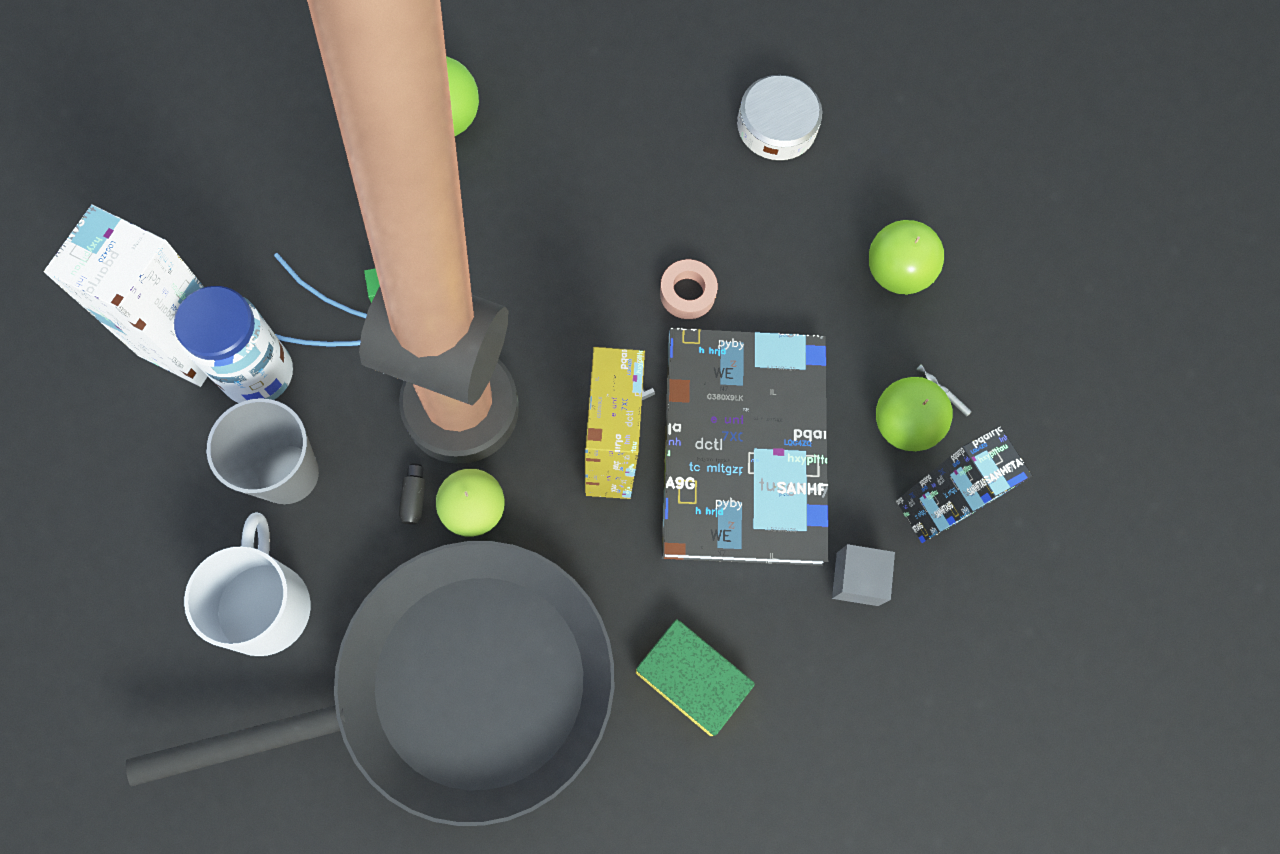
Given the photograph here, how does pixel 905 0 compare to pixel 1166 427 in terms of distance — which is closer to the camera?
pixel 1166 427

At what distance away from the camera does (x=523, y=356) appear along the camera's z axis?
3.552 feet

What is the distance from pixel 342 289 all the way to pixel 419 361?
0.292m

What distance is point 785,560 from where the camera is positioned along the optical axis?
1028mm

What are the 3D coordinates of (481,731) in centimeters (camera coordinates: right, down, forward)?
(-14.0, 26.9, 97.6)

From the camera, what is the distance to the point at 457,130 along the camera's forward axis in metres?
1.111

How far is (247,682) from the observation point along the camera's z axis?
0.983 meters

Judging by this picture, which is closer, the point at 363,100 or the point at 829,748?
the point at 363,100

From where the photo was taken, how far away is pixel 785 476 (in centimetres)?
103.6

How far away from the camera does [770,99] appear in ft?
3.733

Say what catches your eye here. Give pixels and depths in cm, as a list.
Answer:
- sponge (694, 678): 97.5 cm
- cup (263, 452): 103.2 cm

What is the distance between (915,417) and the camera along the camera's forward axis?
3.335ft

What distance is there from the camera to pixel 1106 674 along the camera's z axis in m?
1.021

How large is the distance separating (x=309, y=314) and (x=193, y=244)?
141mm

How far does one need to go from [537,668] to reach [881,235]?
1.737 feet

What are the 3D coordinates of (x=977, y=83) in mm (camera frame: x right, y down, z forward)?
(366, -372, 1196)

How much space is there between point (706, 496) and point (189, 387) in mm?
505

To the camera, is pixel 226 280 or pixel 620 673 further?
pixel 226 280
